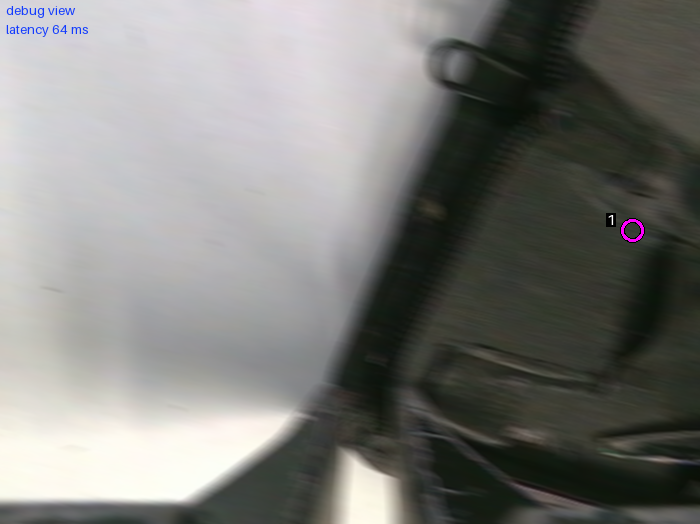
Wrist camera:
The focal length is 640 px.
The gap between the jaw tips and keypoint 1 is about 8.1 cm.
